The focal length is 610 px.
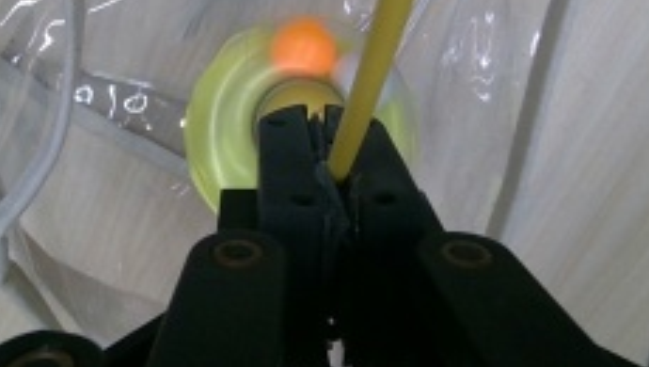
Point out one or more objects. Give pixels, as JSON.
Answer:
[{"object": "orange ball", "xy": [306, 46]}]

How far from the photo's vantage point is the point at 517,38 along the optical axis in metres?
0.34

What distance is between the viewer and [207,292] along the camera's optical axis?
0.07 meters

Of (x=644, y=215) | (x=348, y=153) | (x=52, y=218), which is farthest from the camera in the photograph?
(x=644, y=215)

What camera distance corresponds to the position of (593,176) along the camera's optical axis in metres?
0.36

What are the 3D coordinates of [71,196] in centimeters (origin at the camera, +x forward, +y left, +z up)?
(33.8, 14.4, -0.8)

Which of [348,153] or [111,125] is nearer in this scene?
[348,153]

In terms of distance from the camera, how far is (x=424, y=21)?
0.33 m

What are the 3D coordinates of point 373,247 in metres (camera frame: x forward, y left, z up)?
(0.087, -0.007, -0.009)

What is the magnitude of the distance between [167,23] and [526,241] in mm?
235

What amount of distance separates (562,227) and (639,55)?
0.338 ft

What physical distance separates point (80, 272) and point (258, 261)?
0.31 metres

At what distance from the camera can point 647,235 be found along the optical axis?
36.8 cm

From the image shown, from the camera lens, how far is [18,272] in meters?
0.17

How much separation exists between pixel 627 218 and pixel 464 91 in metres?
0.12

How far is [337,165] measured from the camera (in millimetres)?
102

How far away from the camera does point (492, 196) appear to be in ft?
1.17

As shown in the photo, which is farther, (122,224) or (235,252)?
(122,224)
